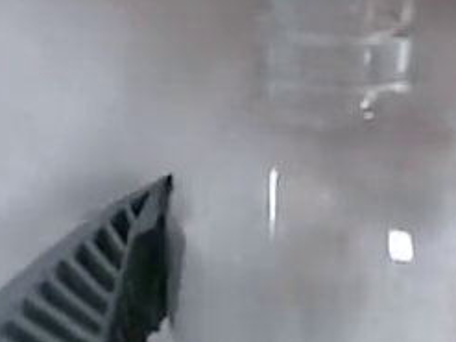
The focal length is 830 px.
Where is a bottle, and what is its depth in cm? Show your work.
Pixel: (322, 283)
Opposite edges: (187, 249), (445, 249)
Apparent size = 445 - 187 = 258 px
Actual size ≈ 3.4 cm
Distance from the camera = focal length * actual size / apparent size = 830 * 3.4 / 258 = 10.9 cm
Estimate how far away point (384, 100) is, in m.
0.121
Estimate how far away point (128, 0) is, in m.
0.121
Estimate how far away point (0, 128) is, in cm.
12.5
